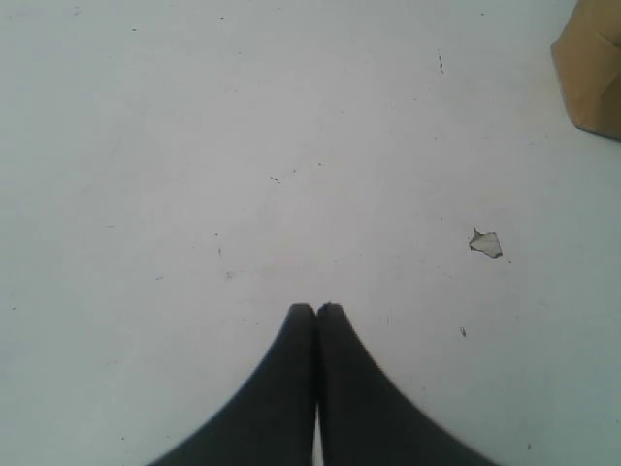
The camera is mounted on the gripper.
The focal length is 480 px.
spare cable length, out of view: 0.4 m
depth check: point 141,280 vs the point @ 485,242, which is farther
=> point @ 485,242
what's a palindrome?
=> It's a word or phrase that reads the same forwards and backwards, like "level".
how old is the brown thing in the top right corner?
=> can't tell from the photo
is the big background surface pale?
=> yes, it's pale
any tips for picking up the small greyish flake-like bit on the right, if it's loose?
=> Close the jaws gently on its edges, since it looks thin and may tear.
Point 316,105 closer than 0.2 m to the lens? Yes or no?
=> No.
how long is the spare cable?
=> 0.4 m
